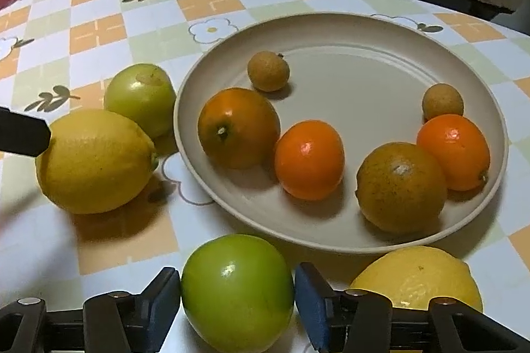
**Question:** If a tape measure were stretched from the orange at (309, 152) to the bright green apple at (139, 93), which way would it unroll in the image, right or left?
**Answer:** Left

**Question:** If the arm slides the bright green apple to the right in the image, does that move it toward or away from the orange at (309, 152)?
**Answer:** Toward

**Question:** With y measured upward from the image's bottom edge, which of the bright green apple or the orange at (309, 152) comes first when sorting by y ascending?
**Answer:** The orange

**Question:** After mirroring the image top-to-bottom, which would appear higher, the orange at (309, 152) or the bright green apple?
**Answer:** The orange

